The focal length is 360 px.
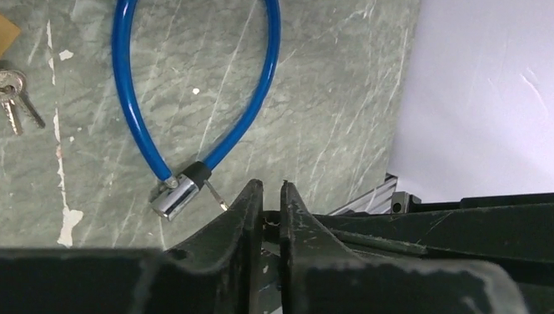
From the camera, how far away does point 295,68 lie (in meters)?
0.43

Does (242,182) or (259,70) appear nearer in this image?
(259,70)

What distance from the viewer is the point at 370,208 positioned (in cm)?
74.1

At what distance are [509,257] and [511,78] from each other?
607mm

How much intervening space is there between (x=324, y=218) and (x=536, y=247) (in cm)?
7.8

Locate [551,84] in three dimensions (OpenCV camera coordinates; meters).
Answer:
(0.457, -0.120, 0.575)

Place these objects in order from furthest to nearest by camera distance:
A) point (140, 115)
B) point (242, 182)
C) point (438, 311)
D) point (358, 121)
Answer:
point (358, 121) > point (242, 182) > point (140, 115) > point (438, 311)

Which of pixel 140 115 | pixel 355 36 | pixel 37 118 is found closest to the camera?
pixel 37 118

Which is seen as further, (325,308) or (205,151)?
(205,151)

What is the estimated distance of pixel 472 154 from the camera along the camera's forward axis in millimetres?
680

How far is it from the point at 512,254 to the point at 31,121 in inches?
11.16

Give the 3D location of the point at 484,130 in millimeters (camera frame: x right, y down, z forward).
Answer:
(389, -49, 658)

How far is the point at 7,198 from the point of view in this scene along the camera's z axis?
0.25 meters

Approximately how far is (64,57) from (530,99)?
26.82 inches

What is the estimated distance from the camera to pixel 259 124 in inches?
16.31

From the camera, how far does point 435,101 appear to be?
70.6 centimetres

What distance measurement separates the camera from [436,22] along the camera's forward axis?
2.214ft

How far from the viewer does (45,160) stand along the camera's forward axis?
260mm

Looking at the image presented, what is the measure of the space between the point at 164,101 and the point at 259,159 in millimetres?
150

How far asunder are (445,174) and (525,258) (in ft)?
2.12

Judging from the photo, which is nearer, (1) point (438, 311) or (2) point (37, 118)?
(1) point (438, 311)

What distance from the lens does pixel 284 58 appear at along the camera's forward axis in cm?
41.1

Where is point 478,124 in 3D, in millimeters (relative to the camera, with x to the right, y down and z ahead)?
(380, -61, 662)
